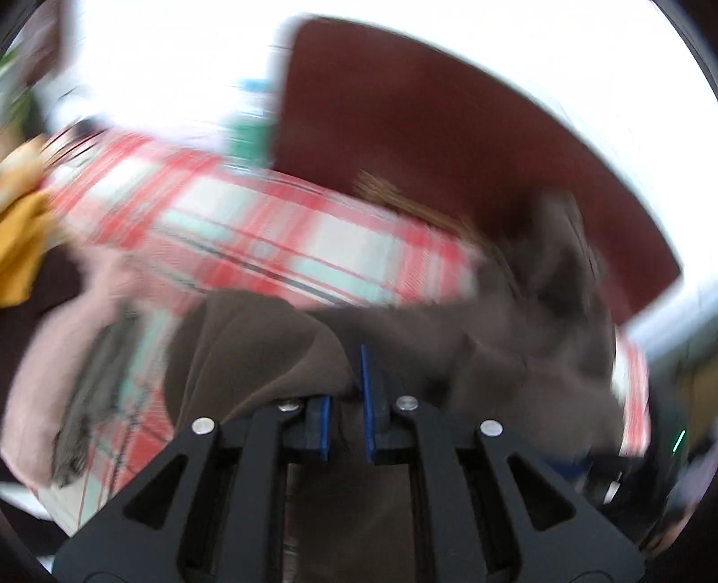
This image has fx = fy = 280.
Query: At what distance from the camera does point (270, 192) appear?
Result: Approx. 360 millimeters.
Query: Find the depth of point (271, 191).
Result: Approx. 362 millimeters.
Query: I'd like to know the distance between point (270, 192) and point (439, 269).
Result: Approx. 254 millimeters.
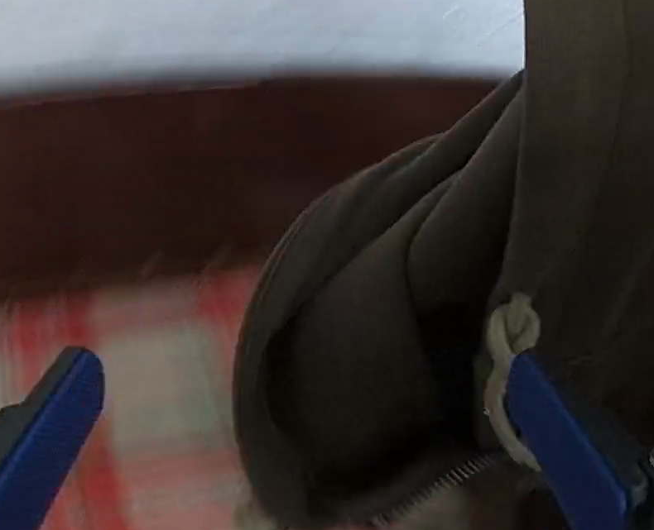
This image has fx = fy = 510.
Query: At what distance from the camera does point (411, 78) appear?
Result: Approx. 474 millimeters.
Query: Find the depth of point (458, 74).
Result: Approx. 509 millimeters.
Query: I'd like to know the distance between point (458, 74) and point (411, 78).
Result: Approx. 71 millimeters.
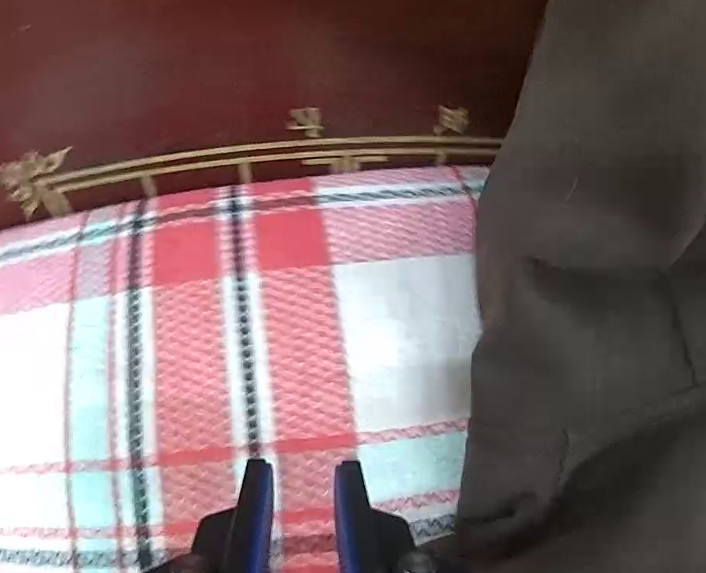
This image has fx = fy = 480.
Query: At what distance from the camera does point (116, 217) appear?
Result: Approx. 243 millimeters.
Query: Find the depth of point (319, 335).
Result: Approx. 216 millimeters.
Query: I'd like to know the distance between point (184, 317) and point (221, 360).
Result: Approx. 30 millimeters.
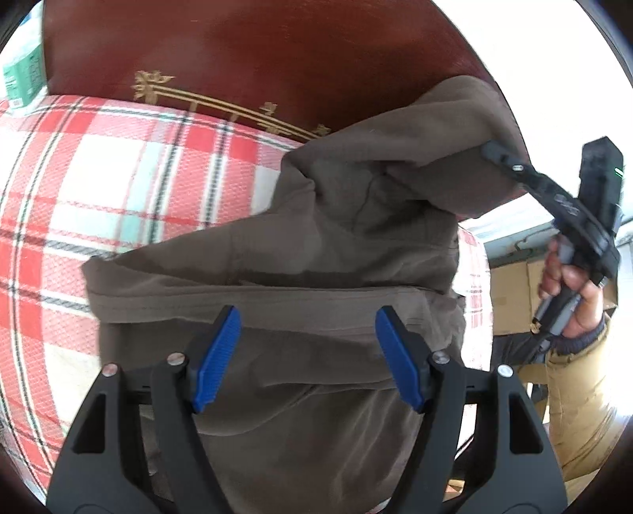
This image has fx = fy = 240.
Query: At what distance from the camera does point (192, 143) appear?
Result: Approx. 207 millimeters.
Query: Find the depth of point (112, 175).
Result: Approx. 158 millimeters.
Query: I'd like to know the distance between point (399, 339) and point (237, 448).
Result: Approx. 184 millimeters.
